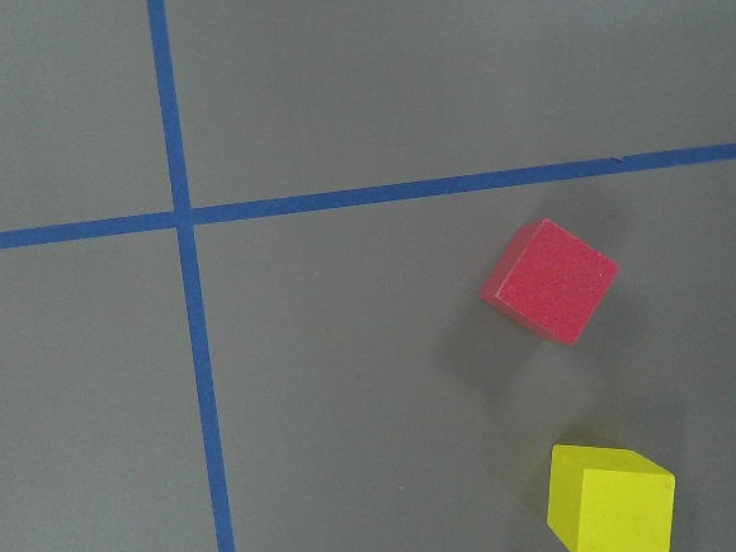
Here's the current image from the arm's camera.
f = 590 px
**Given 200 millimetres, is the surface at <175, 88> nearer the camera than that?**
no

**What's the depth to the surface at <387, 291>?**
36.0 centimetres

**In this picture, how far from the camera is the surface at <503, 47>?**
36.2 centimetres

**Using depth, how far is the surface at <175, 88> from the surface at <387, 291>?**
17.7 centimetres

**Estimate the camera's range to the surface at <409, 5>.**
36.1 centimetres

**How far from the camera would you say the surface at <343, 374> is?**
35.9 centimetres

